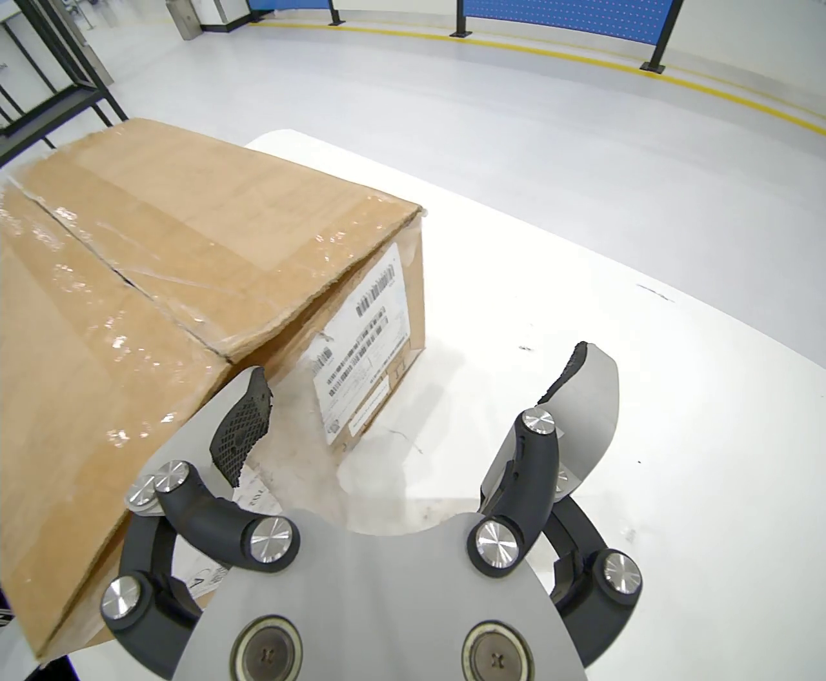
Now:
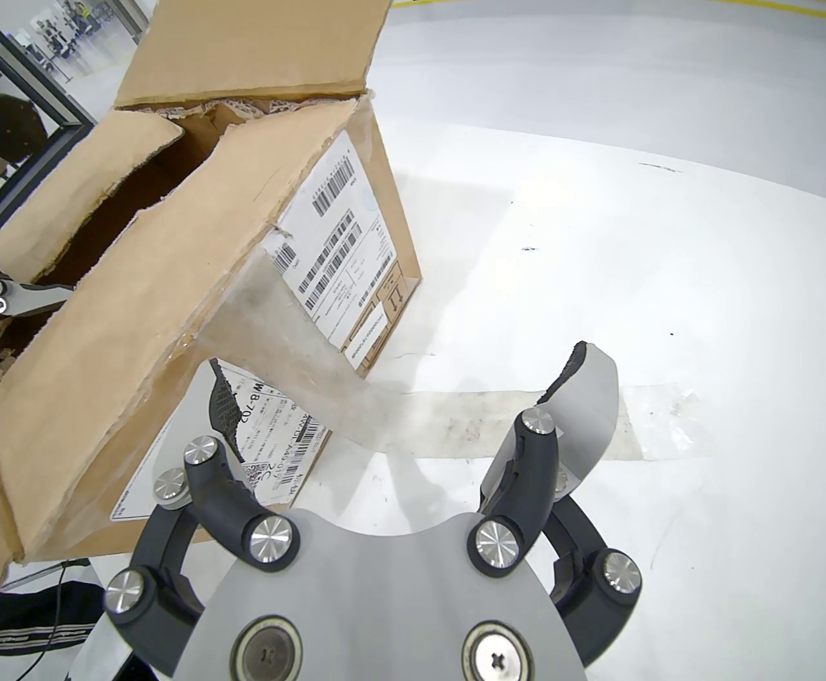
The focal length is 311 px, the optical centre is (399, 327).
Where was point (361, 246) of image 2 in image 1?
[384, 333]
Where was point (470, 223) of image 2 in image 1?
[476, 299]
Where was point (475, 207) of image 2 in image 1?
[484, 284]
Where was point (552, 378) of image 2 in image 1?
hidden
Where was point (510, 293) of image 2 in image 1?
[506, 378]
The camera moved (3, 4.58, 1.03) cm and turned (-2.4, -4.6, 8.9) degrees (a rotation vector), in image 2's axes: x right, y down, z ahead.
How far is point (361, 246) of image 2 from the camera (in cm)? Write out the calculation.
Same point in image 1: (384, 333)
Lens distortion: small
Corrected for the turn = (384, 333) rotated by (2.4, 4.6, -8.9) degrees = (409, 320)
Shift in y = 320 - 246 = 74 px
Pixels from centre = 320 - 327 = -7 px
Depth = (focal length * move down - pixels from centre * move ahead) / shift = (311 * 4.58 - (-7) * 1.03) / 74 = (1424.38 - (-7.21)) / 74 = 1431.59 / 74 = 19.3 cm
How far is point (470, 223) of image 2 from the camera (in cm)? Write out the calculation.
Same point in image 1: (476, 299)
Lens distortion: small
Corrected for the turn = (476, 299) rotated by (2.4, 4.6, -8.9) degrees = (497, 271)
Shift in y = 271 - 223 = 48 px
Pixels from centre = 271 - 327 = -56 px
Depth = (focal length * move down - pixels from centre * move ahead) / shift = (311 * 4.58 - (-56) * 1.03) / 48 = (1424.38 - (-57.68)) / 48 = 1482.06 / 48 = 30.9 cm
